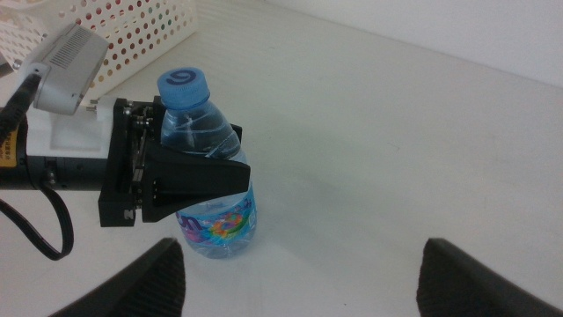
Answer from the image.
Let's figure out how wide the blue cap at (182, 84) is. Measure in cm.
roughly 3.0 cm
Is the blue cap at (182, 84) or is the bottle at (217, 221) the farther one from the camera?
the bottle
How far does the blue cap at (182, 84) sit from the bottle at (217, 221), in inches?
roughly 4.6 in
